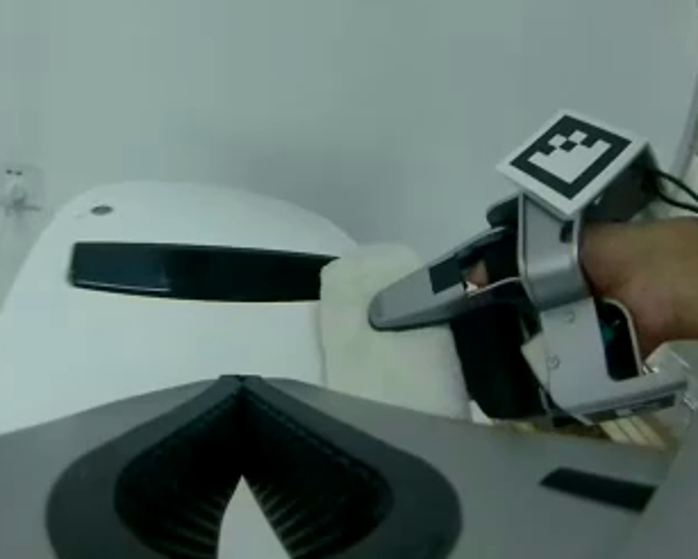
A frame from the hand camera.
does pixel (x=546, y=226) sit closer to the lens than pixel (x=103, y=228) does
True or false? True.
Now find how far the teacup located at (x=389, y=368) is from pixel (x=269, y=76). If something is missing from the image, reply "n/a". n/a
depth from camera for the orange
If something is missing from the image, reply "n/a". n/a
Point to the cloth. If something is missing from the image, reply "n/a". (x=380, y=351)
